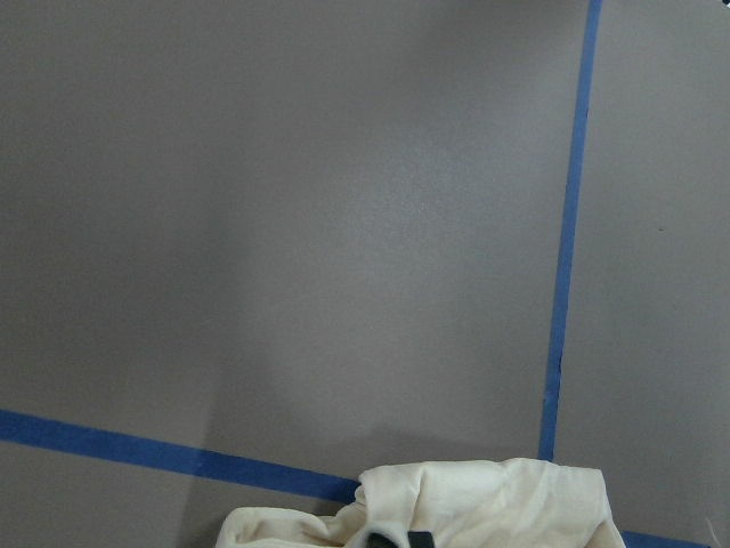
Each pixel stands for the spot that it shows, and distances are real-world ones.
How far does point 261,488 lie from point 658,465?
22.7 cm

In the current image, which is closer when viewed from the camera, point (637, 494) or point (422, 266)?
point (422, 266)

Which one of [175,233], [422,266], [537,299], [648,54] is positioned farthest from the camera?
[648,54]

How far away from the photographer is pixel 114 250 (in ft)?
0.683

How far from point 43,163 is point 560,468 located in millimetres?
264

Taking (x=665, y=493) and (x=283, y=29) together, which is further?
(x=665, y=493)

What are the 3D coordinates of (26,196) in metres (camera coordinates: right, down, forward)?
(-0.128, -0.030, 0.199)

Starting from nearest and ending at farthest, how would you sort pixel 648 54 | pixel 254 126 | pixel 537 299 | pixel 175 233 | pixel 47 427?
pixel 47 427 < pixel 175 233 < pixel 254 126 < pixel 537 299 < pixel 648 54

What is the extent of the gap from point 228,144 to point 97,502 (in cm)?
15.1

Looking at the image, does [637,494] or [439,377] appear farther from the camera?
[637,494]

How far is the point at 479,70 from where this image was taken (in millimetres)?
300

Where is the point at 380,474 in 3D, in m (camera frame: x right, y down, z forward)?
(0.006, 0.079, 0.213)

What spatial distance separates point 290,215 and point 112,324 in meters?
0.086

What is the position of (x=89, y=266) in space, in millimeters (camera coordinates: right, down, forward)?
(-106, -4, 204)

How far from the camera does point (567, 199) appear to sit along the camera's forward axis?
1.014ft

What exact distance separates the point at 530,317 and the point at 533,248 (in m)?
0.039

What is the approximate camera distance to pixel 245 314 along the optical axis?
0.734 ft

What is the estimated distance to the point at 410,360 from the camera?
25.1cm

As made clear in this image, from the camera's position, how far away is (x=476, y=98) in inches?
11.61

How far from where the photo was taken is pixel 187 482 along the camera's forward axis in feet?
0.667

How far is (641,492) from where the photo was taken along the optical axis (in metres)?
0.292

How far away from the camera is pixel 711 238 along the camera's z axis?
0.355 meters

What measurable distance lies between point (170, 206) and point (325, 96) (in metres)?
0.093
